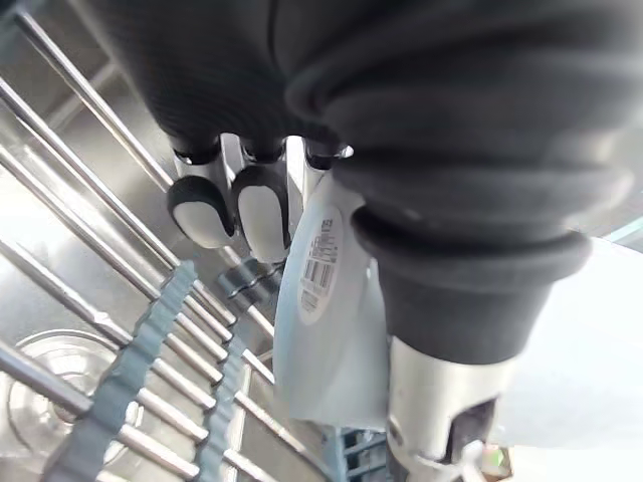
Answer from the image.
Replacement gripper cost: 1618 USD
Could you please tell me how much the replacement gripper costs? 1618 USD
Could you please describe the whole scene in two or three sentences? A black robotic hand with metallic finger parts and pale fingertip pads is gripping a smooth, pale bluish item with a sticker on it. Below it is a rack of metal bars joined by grey-blue strips, set over a shiny metal sink with a round drain.
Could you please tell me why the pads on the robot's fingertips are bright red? The pads on the fingertips are actually white or pale grey, not bright red.
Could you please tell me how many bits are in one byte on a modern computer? Eight bits
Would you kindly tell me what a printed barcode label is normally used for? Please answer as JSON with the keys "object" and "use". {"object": "barcode label", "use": "identifying a product when it is scanned"}
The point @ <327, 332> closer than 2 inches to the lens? no
